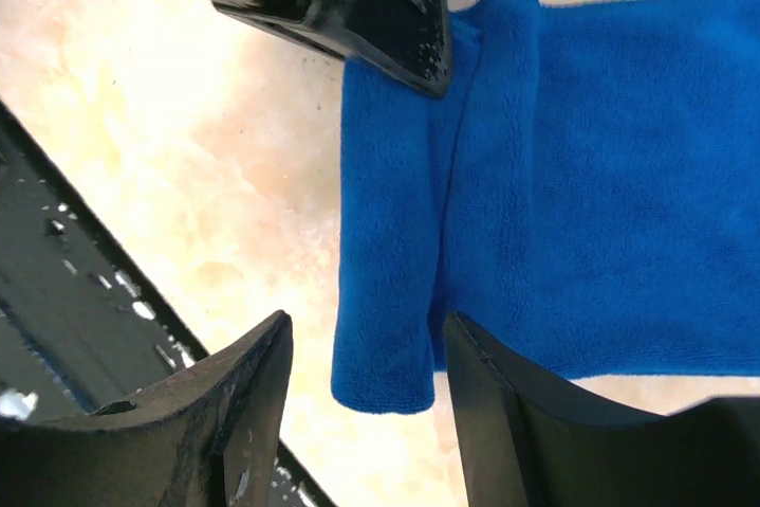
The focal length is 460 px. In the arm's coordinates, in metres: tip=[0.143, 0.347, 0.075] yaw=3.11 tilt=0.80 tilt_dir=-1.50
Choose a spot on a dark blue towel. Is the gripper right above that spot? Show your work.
Dark blue towel: at (586, 201)
Where the gripper would land: (377, 309)
Offset right in the image ≈ 0.081 m
Offset up in the image ≈ 0.041 m
Image right, in the arm's axes = (cos(yaw), sin(yaw)) = (cos(3.11), sin(3.11)) = (-1.000, 0.032)
Image up, in the arm's axes = (-sin(yaw), cos(yaw)) = (-0.032, -1.000)
Move = offset right · image right + offset up · image up = 0.081 · (-1.000, 0.032) + 0.041 · (-0.032, -1.000) = (-0.082, -0.038) m
Goal = tip + move = (0.143, 0.347) + (-0.082, -0.038) = (0.061, 0.309) m
Distance to move = √((-0.082)² + (-0.038)²) = 0.090 m
Lined up (within 0.02 m)? 0.090 ≥ 0.02, so no
